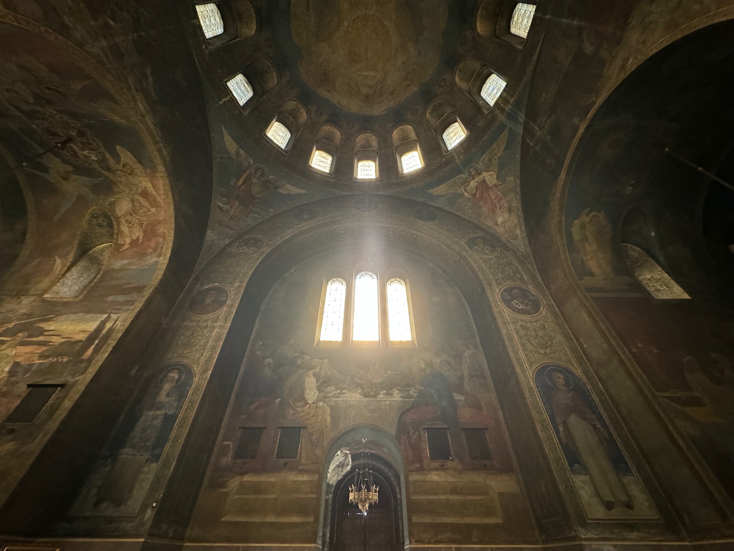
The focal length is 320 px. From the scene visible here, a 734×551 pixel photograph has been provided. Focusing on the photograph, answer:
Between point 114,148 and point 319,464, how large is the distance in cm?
835

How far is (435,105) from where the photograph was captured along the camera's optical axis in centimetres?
1269

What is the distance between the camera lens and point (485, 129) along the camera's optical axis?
10.3 m

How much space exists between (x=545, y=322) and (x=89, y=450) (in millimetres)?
9828

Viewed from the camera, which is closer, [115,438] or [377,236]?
[115,438]

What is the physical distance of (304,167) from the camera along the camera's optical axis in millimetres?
11688

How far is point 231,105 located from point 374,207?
555 centimetres

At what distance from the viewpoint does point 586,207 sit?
8047mm

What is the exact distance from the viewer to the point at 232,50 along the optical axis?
1014 centimetres

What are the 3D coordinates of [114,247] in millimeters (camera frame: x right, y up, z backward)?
(-6330, 700, -8086)

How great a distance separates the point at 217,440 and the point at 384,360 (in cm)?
438

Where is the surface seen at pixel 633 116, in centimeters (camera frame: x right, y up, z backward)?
(563, 335, -680)

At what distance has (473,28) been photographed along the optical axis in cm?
1121

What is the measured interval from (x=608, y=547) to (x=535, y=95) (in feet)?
31.2

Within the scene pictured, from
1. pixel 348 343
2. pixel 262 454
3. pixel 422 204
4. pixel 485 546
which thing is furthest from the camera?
pixel 422 204

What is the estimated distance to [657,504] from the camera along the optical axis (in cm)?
520

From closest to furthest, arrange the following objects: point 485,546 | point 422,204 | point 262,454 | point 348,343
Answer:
point 485,546 → point 262,454 → point 348,343 → point 422,204

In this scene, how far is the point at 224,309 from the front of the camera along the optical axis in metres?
8.39

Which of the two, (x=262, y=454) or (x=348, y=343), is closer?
(x=262, y=454)

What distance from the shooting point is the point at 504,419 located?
758cm

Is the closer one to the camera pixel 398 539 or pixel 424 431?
pixel 424 431

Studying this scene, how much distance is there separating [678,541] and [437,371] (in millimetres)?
4894

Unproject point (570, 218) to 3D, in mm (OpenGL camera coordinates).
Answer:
(5073, 1416, -8039)
